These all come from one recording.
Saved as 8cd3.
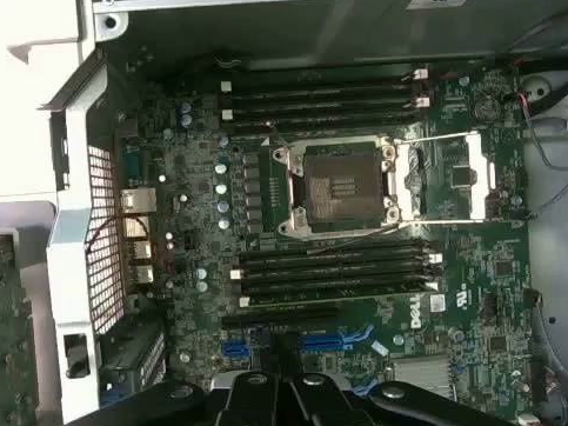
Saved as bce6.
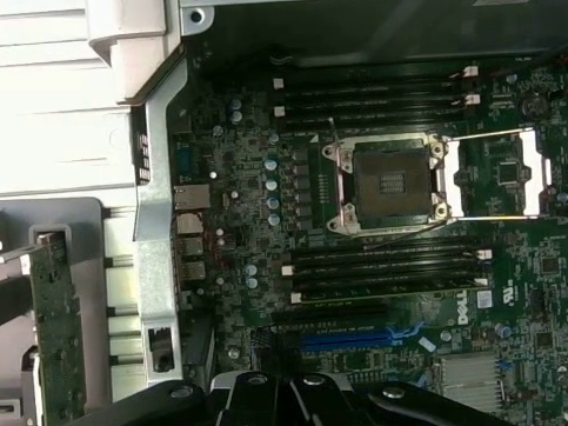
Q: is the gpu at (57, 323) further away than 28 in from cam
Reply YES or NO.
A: NO
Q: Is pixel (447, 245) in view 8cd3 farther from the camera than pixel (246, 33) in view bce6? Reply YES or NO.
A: YES
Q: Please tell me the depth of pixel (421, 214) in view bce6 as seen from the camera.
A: 14.2 in
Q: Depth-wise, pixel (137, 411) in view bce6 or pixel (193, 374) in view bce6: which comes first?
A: Pixel (137, 411) in view bce6
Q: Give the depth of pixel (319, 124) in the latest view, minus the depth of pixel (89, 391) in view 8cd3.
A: 6.0 in
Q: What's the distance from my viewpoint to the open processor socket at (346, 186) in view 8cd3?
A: 13.9 in
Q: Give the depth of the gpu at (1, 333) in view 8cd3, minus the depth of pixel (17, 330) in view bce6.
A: -2.2 in
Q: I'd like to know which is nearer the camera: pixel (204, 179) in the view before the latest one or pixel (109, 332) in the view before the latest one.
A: Pixel (109, 332) in the view before the latest one
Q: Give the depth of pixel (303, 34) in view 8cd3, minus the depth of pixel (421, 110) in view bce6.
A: -3.1 in
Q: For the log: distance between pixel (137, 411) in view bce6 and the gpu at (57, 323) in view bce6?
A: 9.6 in
